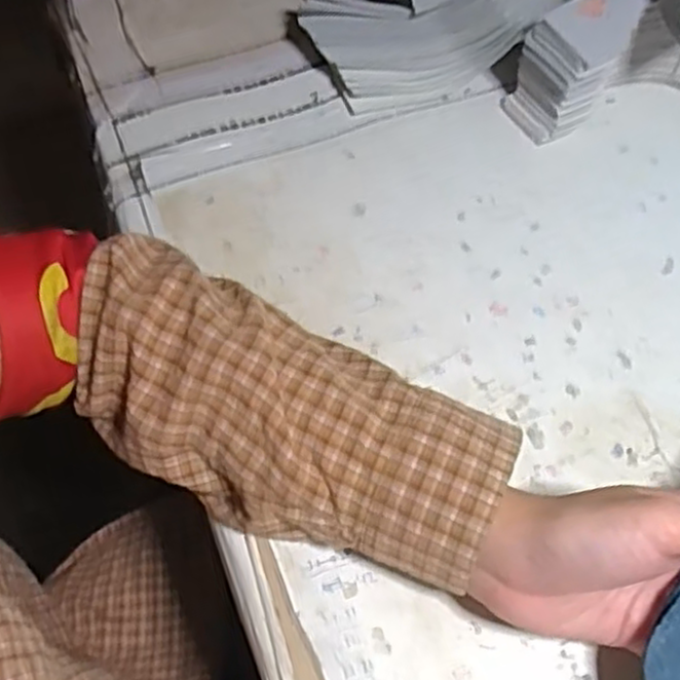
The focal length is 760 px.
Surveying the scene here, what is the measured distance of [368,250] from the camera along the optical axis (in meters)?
0.418

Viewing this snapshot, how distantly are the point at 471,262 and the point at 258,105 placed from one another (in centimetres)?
16.5

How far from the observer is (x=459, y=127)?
1.508ft

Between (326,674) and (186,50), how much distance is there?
1.240 ft

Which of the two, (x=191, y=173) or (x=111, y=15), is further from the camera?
(x=111, y=15)

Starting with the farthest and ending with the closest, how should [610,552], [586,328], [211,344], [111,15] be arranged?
[111,15] → [586,328] → [211,344] → [610,552]

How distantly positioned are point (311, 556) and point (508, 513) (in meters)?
0.098

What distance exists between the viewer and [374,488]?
0.300 m

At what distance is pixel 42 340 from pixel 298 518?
13.2cm

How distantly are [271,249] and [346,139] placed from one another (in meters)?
0.090

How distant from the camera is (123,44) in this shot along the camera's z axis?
1.636 feet

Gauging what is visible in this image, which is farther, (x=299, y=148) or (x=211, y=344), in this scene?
(x=299, y=148)

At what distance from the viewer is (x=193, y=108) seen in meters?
0.462

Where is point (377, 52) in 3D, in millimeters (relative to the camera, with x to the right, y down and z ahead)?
(22, -172, 463)

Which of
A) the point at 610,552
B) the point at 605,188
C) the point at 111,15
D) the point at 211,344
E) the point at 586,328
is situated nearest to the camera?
the point at 610,552

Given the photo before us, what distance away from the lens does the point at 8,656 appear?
237mm

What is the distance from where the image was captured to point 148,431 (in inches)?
12.63

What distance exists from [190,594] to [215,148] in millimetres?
300

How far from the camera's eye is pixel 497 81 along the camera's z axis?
479 millimetres

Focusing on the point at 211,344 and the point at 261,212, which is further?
the point at 261,212

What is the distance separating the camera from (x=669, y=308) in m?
0.403

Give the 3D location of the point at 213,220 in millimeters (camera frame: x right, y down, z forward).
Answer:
(-71, -66, 424)

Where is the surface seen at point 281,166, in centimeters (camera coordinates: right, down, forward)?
(-3.4, -10.1, 44.8)
